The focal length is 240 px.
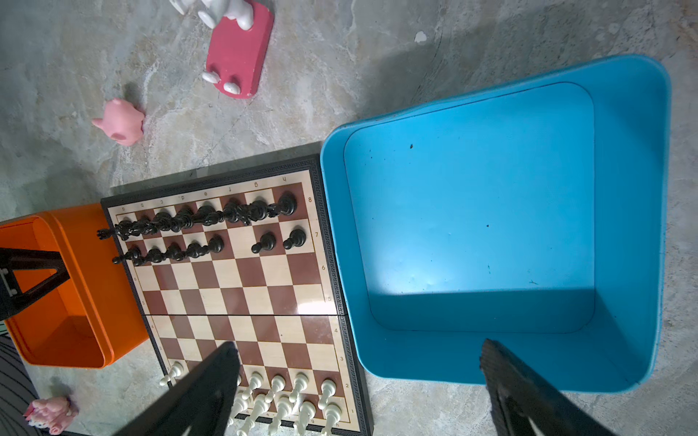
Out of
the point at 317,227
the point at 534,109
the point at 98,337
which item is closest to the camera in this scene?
the point at 534,109

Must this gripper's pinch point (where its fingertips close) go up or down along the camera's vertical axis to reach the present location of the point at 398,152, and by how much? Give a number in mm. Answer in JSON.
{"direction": "up", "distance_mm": 100}

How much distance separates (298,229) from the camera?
0.232 m

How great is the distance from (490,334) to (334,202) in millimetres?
176

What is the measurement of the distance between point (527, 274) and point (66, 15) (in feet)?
1.711

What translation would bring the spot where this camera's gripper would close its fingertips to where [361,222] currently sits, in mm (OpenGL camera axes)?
(4, 44, -135)

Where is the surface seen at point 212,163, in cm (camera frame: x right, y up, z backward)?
(-15.6, 5.2, -26.1)

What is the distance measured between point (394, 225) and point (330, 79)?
5.18 inches

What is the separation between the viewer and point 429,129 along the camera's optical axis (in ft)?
0.646

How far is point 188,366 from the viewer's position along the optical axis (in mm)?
321

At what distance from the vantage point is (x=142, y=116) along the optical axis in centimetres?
26.6

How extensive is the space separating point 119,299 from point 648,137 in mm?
502

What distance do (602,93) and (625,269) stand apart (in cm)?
10.7

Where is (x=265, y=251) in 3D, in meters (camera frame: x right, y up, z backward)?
(-0.093, -0.034, -0.248)

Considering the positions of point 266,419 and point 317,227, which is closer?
point 317,227

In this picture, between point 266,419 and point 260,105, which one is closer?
point 260,105

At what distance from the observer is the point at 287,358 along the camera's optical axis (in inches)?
10.73

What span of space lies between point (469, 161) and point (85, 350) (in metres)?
0.539

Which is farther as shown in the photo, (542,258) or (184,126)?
(184,126)

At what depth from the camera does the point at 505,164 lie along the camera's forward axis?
0.189 m

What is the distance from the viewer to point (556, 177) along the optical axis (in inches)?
7.19

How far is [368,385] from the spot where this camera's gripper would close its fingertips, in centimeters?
21.9

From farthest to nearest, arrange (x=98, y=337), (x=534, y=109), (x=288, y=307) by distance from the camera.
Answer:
(x=98, y=337) > (x=288, y=307) > (x=534, y=109)

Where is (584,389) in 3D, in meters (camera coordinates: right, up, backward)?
(0.142, -0.104, -0.155)

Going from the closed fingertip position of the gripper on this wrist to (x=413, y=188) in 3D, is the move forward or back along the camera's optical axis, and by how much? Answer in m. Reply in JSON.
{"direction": "forward", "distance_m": 0.116}

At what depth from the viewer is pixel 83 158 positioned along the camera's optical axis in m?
0.309

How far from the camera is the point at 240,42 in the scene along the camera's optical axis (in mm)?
212
